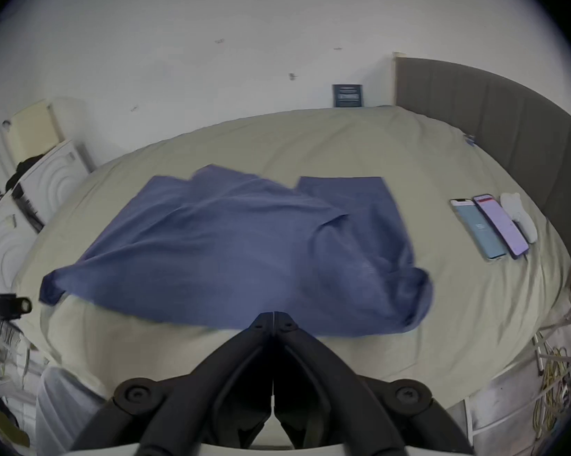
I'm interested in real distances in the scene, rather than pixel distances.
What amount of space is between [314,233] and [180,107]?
1158 mm

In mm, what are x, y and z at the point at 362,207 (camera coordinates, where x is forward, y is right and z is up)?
(303, 125, 33)

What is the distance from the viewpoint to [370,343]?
6.75 inches

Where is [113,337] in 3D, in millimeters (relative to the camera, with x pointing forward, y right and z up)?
(181, -247, -159)

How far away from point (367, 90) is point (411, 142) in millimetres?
716

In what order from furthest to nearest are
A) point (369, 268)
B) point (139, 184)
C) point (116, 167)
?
point (116, 167), point (139, 184), point (369, 268)

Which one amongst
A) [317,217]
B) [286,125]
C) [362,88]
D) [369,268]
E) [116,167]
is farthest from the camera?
[362,88]

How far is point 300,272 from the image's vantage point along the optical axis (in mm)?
235

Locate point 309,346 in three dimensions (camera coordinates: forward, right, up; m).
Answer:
(0.073, 0.011, -0.050)

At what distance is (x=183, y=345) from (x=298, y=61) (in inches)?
47.88

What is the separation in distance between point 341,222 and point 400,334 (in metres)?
0.171

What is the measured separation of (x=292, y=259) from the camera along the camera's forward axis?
0.813 feet

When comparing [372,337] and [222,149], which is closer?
[372,337]

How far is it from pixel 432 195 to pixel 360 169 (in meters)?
0.161

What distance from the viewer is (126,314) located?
8.25 inches

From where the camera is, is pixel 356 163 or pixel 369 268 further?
pixel 356 163

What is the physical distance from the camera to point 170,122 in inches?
37.58

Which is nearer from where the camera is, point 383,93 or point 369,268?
point 369,268

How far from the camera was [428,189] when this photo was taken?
0.329 metres

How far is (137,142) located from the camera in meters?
0.998

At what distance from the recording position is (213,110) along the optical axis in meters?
0.948

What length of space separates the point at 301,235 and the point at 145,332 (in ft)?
0.835

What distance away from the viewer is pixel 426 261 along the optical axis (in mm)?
228
